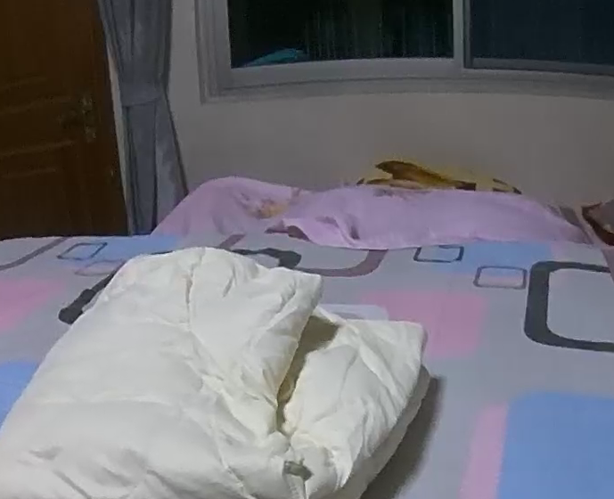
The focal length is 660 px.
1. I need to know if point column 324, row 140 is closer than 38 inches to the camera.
nope
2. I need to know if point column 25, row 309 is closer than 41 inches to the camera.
yep
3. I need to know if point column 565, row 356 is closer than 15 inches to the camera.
nope
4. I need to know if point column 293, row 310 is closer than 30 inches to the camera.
yep
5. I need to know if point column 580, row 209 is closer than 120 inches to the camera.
yep
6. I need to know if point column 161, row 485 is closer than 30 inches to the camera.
yep
